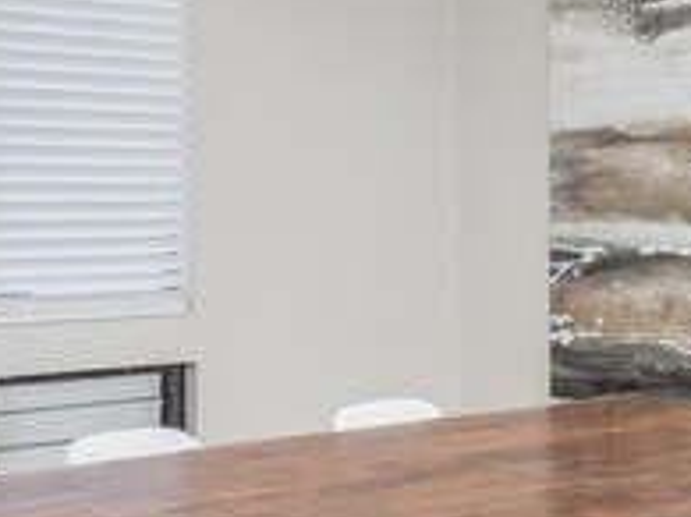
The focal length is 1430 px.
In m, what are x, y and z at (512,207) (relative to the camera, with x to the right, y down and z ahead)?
(0.54, -0.17, 4.62)

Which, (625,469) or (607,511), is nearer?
(607,511)

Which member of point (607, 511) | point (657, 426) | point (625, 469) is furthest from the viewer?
point (657, 426)

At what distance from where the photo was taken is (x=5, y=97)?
12.6 ft

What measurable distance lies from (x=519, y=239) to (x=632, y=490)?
250 centimetres

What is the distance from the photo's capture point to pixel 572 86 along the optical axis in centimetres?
438

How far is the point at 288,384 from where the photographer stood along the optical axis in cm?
437

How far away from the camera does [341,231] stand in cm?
450

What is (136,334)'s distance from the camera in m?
4.04

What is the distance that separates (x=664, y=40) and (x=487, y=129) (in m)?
0.78

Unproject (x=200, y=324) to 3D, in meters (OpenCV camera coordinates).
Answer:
(-0.41, 0.19, 4.17)

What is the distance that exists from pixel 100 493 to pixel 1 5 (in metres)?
2.02

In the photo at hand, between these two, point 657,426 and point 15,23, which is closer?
point 657,426

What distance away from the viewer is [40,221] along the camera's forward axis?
3920 millimetres

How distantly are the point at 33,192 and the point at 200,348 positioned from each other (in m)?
0.66

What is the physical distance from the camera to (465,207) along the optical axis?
478 centimetres

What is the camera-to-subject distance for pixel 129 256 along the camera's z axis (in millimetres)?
4076

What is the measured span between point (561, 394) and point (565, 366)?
92 mm

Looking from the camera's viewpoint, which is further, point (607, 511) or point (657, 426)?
point (657, 426)

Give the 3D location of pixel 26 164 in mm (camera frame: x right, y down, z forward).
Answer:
(-848, -250, 3897)

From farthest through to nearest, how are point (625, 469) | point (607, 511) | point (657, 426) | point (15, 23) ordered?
point (15, 23)
point (657, 426)
point (625, 469)
point (607, 511)

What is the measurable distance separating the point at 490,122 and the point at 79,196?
1.42 meters

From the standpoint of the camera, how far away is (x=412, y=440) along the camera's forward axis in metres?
2.66
